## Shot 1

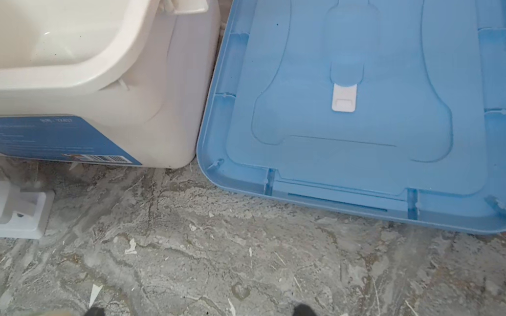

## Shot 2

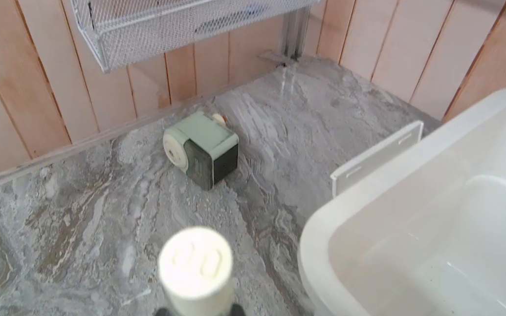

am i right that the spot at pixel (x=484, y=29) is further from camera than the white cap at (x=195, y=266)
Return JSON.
{"answer": true}

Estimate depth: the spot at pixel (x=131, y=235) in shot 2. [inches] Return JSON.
{"answer_in": 14.0}

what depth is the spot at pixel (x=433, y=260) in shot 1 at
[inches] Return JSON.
{"answer_in": 10.1}

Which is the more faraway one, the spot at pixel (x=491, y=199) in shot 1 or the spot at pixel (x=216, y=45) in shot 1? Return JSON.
{"answer": "spot at pixel (x=216, y=45) in shot 1"}

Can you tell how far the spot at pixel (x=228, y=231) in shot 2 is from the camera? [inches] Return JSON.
{"answer_in": 14.6}

